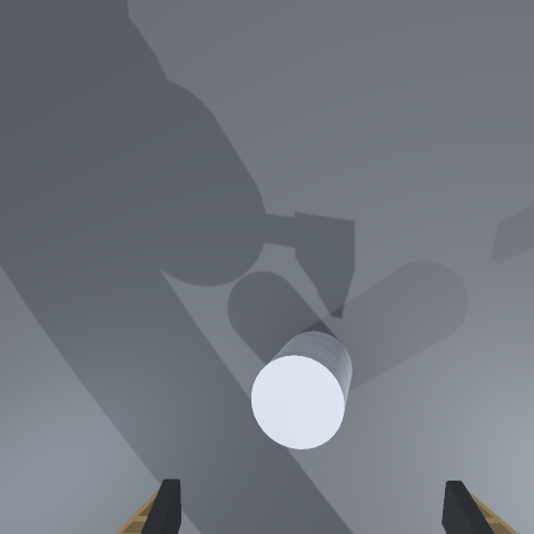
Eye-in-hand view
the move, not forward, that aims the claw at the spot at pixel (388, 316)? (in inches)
right 2 / up 1
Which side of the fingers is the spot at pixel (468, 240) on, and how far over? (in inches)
right 4
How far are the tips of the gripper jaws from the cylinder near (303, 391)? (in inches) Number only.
2
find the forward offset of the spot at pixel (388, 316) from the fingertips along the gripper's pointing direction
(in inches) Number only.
4
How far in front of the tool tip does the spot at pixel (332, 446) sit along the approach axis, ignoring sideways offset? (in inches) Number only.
4
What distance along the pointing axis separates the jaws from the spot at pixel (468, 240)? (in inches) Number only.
4
